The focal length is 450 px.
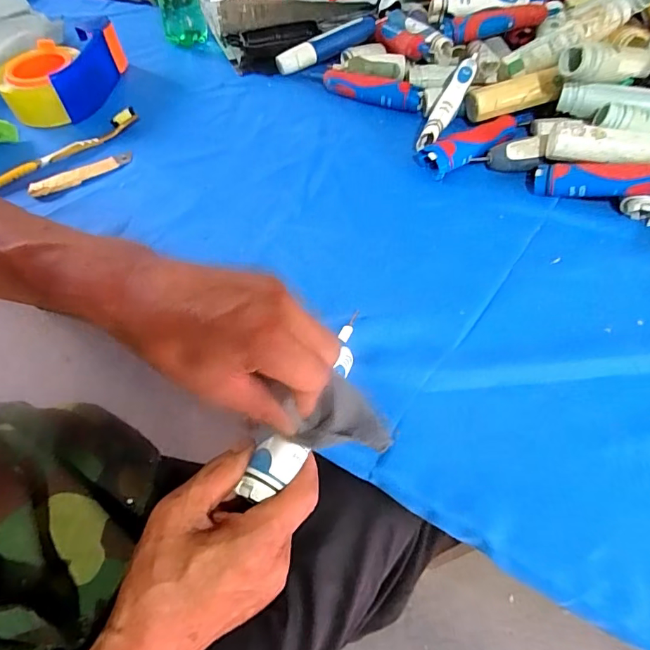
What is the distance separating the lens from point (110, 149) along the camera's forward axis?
0.501 m

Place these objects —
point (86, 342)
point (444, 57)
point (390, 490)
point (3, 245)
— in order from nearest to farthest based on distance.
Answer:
point (3, 245) → point (390, 490) → point (444, 57) → point (86, 342)

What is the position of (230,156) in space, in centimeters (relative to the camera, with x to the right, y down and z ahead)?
(-10.5, -18.8, 49.1)

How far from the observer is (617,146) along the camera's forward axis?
1.369 ft

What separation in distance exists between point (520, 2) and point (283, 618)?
696mm

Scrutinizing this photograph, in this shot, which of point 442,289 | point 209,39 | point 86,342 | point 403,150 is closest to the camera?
point 442,289

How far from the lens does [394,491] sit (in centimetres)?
31.5

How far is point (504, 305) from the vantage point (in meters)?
0.387

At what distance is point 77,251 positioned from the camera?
0.251 metres

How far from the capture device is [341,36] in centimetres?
57.1

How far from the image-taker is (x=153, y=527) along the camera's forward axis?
26.6 cm

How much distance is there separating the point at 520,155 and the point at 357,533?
39.4cm

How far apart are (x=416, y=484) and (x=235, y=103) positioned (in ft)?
1.596

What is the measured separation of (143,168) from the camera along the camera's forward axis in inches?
19.16

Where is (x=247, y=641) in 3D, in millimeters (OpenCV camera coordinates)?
(-47, 189, 285)

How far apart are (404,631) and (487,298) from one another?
67.7 centimetres

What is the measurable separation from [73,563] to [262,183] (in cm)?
36.1

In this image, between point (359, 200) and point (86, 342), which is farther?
point (86, 342)

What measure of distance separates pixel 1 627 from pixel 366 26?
0.691 m

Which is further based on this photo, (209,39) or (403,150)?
(209,39)

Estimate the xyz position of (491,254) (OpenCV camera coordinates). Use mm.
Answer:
(154, -67, 417)

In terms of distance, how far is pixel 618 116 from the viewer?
433 mm

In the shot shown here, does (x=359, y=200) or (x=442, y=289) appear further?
(x=359, y=200)
